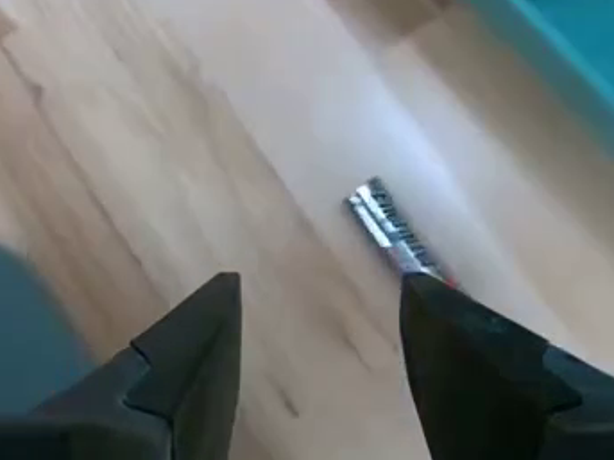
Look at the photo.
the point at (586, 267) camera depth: 17 cm
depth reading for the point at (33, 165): 19 cm
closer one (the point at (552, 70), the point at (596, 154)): The point at (552, 70)
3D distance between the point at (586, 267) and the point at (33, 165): 18 cm
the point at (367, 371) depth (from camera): 18 cm
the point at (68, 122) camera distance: 19 cm
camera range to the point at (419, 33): 18 cm
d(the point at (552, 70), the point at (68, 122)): 15 cm
